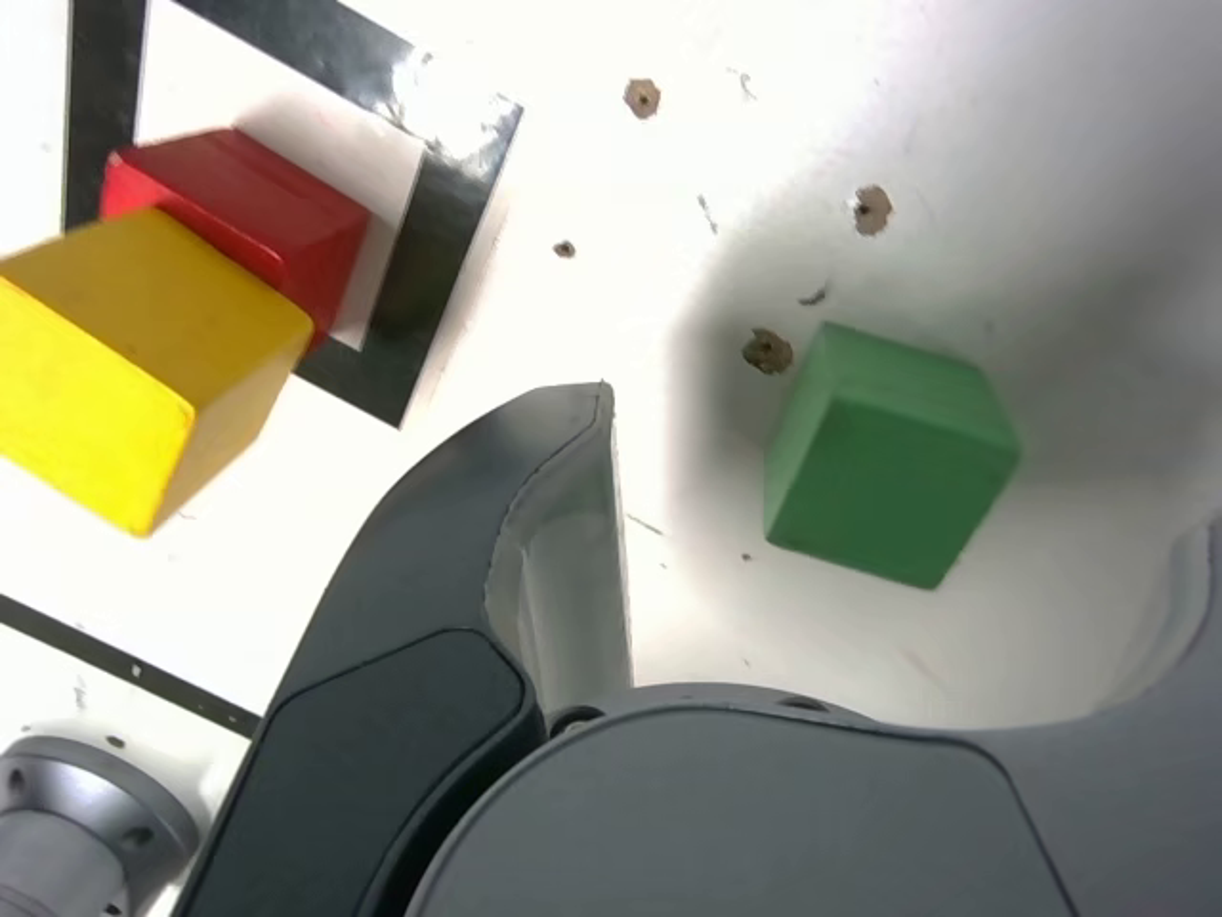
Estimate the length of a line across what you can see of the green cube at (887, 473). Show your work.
Physical span: about 5.4 cm
Edge pixels: (859, 568), (925, 349)
Span in the image = sqrt((925 - 859)^2 + (568 - 349)^2) = 229 px
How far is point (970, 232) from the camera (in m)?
0.162
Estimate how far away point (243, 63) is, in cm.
17.3
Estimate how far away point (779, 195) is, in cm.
16.6
